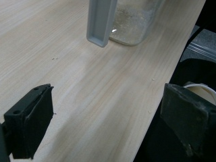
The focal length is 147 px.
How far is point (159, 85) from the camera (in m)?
0.153
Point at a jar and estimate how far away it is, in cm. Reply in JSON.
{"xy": [136, 20], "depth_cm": 15.9}
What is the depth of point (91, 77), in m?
0.152
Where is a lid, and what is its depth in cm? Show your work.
Position in the image: (101, 20)
Opposite edges: (88, 21), (112, 23)
Span in the image = sqrt((112 - 88)**2 + (23 - 21)**2) = 24 px
True span ~ 2.2 cm
Depth = focal length * true span / span in the image = 147 * 2.2 / 24 = 13.5 cm
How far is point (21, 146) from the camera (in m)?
0.066
